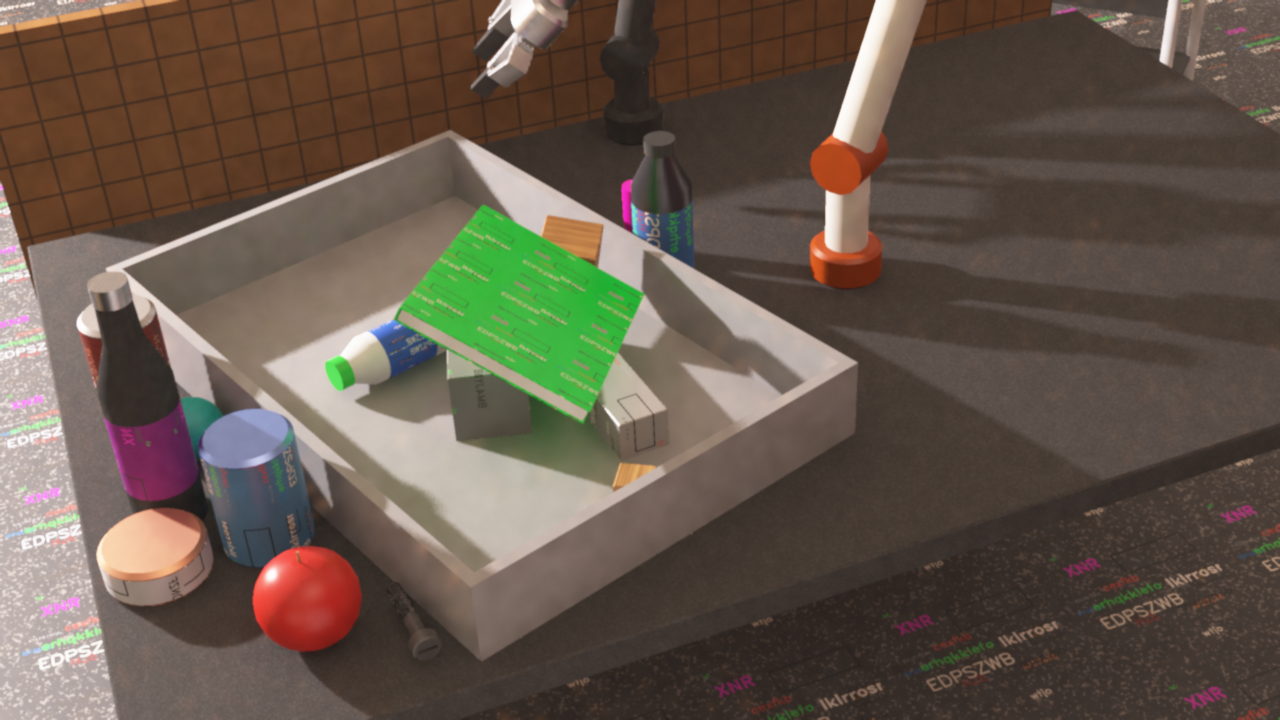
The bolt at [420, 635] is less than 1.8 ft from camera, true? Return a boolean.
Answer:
false
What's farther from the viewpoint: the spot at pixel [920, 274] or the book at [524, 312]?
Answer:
the spot at pixel [920, 274]
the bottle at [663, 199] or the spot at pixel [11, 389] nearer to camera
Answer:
the bottle at [663, 199]
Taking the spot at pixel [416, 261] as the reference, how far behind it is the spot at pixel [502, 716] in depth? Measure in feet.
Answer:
1.1 ft
